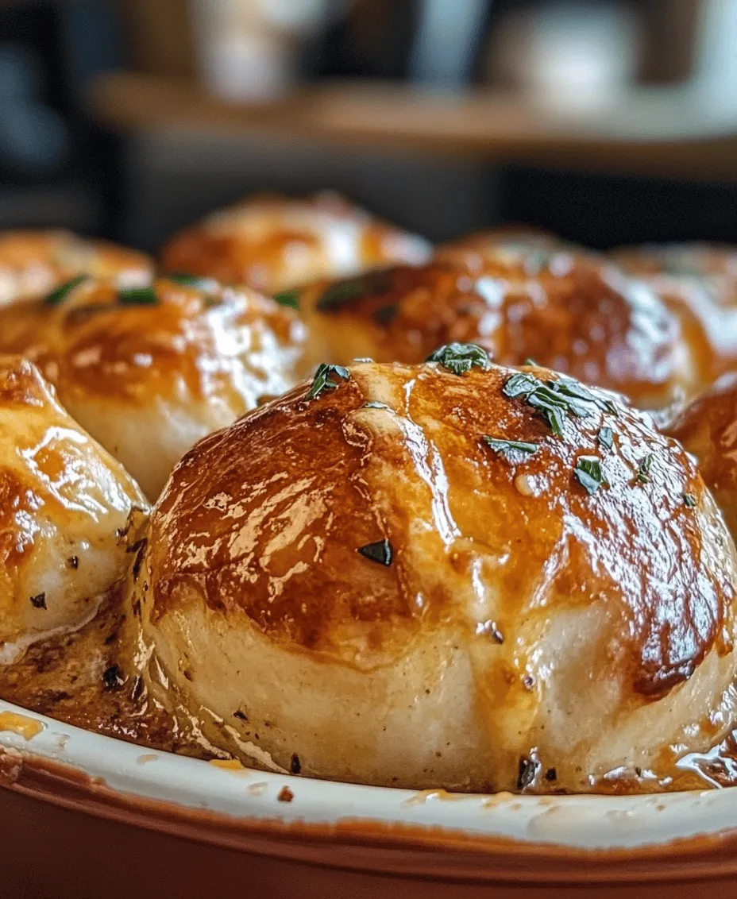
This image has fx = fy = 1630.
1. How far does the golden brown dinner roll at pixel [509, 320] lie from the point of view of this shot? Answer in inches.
Approximately 11.1 in.
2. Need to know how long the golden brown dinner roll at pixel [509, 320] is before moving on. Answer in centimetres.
6.8 cm or so.
